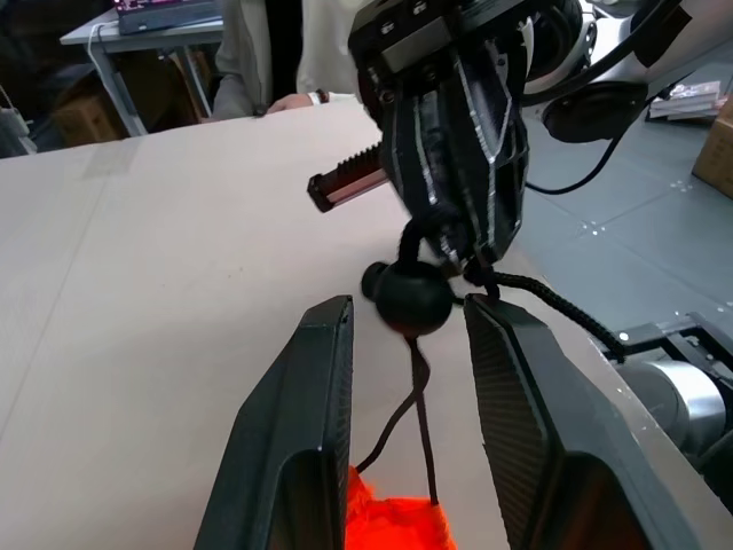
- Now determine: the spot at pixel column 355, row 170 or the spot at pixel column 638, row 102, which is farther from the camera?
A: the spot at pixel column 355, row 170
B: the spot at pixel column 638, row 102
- B
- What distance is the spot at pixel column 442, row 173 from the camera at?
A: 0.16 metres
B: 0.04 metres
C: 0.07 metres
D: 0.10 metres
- D
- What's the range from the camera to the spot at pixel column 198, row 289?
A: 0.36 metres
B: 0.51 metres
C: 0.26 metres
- A
